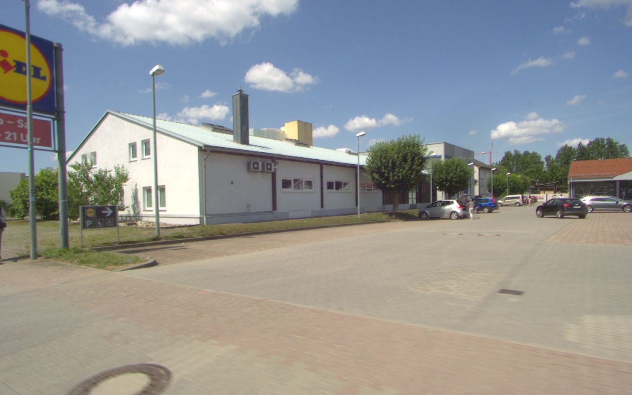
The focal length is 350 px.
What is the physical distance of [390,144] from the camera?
29981 millimetres

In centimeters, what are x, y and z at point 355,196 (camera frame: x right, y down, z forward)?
(326, -7, 2972)

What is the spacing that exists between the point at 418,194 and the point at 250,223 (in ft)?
89.5

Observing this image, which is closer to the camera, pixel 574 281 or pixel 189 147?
pixel 574 281

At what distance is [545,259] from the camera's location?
8.11m

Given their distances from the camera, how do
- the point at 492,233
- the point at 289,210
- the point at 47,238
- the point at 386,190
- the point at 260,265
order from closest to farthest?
the point at 260,265 → the point at 47,238 → the point at 492,233 → the point at 289,210 → the point at 386,190

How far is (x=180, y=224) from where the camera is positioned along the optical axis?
18.1 meters

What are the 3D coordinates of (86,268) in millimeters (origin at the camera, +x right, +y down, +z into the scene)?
(-4951, 1471, 7414)

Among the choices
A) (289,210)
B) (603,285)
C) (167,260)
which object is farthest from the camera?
(289,210)

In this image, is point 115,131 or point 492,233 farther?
point 115,131

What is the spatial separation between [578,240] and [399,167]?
16.9 metres

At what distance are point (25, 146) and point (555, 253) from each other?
13.8m

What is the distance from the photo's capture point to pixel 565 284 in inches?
233

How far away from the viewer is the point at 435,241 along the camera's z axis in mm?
12099

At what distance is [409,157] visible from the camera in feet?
88.8

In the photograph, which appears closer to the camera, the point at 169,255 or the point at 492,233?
the point at 169,255

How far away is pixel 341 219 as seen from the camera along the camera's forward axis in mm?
23368

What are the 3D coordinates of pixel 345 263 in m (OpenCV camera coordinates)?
(0.68, 1.45, 8.09)

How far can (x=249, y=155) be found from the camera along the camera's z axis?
20182 mm

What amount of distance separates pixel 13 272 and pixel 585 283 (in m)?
10.8

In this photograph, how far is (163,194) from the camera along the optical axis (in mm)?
22653

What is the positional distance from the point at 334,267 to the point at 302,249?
322 centimetres

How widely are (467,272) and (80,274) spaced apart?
7684 mm
